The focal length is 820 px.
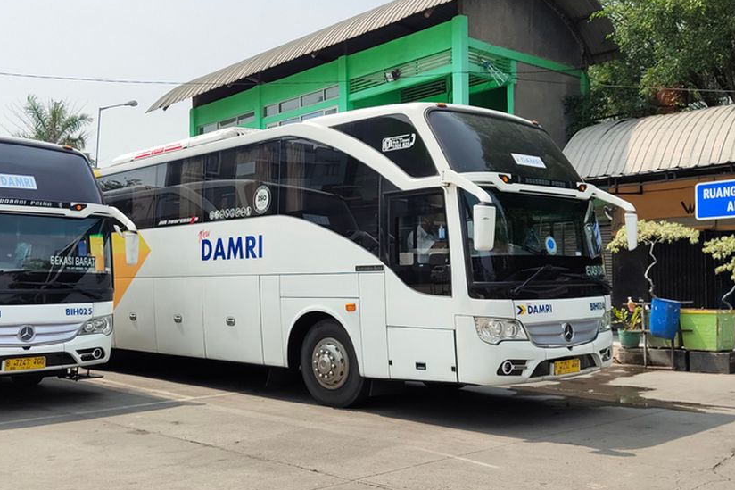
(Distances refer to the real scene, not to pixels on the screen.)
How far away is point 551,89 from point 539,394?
43.2ft

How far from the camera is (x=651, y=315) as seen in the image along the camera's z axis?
48.4 ft

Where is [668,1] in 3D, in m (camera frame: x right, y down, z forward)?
(7.06, -5.74, 20.01)

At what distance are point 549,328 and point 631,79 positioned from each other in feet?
54.5

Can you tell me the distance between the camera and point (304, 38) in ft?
80.1

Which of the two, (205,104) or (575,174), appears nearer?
(575,174)

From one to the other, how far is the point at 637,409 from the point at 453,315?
3.20 meters

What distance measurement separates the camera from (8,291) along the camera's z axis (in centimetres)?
898

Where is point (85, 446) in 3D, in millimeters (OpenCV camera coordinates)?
(-2647, 1893, 7533)

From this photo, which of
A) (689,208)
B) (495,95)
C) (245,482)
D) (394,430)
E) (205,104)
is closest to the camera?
(245,482)

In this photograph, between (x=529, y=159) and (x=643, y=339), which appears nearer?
(x=529, y=159)

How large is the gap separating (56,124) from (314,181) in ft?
108

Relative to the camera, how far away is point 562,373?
8.91 meters

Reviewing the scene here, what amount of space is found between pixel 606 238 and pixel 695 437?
42.0ft

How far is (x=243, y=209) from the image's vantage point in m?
11.1

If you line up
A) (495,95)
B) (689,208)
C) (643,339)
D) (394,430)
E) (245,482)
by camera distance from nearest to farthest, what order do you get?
(245,482), (394,430), (643,339), (689,208), (495,95)

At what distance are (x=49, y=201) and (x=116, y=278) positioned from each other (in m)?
4.52

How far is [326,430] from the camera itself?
27.8 feet

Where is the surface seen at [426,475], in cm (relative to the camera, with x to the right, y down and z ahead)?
(47, 184, 663)

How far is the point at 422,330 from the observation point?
8.87 metres

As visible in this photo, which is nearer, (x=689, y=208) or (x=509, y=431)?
(x=509, y=431)

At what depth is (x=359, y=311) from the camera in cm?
951

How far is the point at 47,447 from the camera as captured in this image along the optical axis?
24.5 ft
